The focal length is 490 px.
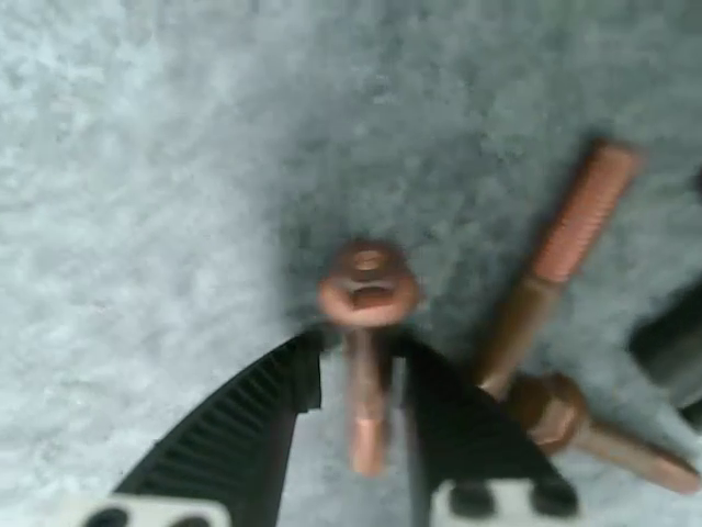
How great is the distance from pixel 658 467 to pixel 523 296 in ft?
0.24

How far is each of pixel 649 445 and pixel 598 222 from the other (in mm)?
80

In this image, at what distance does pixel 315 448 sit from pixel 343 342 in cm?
4.4

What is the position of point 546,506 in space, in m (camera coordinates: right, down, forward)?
(0.028, 0.035, 0.071)

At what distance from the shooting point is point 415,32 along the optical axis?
83mm

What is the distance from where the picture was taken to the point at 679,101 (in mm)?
88

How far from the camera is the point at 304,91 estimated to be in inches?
3.46

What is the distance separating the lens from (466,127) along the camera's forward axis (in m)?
0.09

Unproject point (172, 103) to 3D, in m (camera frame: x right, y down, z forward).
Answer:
(-0.032, -0.029, 0.089)

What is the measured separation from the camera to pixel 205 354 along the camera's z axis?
0.12 meters

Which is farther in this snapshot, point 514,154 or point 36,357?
point 36,357

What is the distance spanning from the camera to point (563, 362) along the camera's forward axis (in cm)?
12.4

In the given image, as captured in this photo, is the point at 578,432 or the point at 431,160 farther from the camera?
the point at 578,432

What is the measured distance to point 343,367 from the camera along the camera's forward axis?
0.400 ft

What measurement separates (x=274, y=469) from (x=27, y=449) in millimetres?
95

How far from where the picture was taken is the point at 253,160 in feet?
0.31
